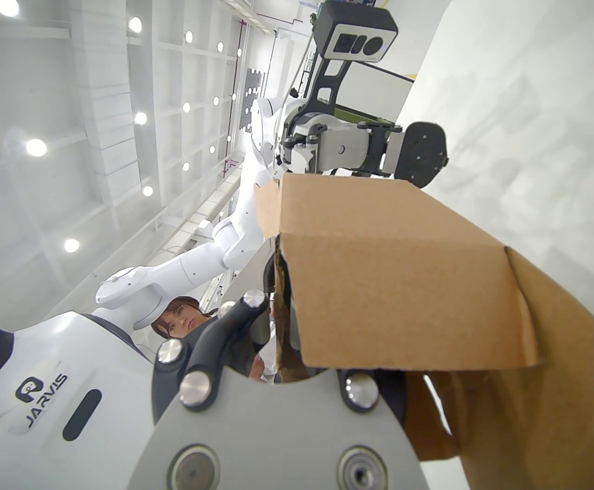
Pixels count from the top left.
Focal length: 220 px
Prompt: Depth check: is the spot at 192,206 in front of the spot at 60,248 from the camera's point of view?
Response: No.

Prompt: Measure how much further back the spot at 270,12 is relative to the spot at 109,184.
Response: 72 centimetres.

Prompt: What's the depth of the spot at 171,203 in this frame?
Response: 521 centimetres.

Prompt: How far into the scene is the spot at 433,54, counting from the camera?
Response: 35 centimetres.

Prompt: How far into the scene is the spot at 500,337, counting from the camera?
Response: 6 centimetres.

